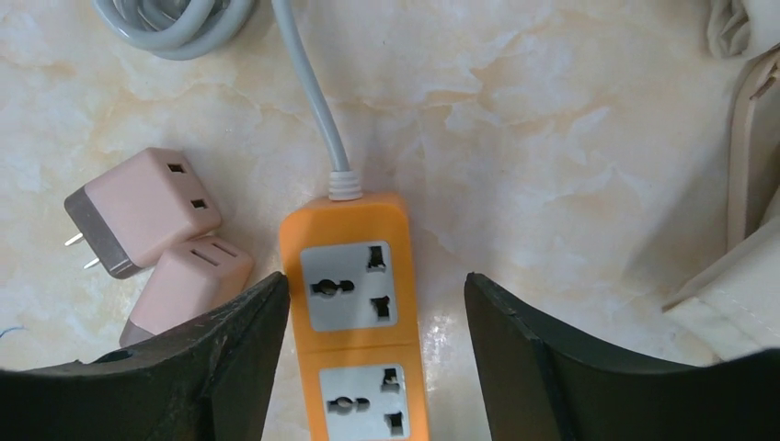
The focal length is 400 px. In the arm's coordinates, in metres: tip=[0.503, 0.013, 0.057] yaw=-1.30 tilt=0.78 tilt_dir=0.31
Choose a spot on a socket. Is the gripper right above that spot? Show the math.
Socket: pixel (348, 273)
Spot straight below the gripper: (379, 277)
Gap right in the image ≈ -0.012 m
Gap up in the image ≈ 0.002 m
Image right, in the arm's axes = (cos(yaw), sin(yaw)) = (cos(-1.30), sin(-1.30)) = (0.267, -0.964)
Image up, in the arm's axes = (-sin(yaw), cos(yaw)) = (0.964, 0.267)
Move = gap right × image right + gap up × image up = -0.012 × (0.267, -0.964) + 0.002 × (0.964, 0.267) = (-0.001, 0.012) m
New position = tip + move = (0.503, 0.013) + (-0.001, 0.012) = (0.502, 0.025) m
Distance to move = √((-0.001)² + 0.012²) = 0.012 m
Lined up (within 0.02 m)? 0.012 < 0.02, so yes
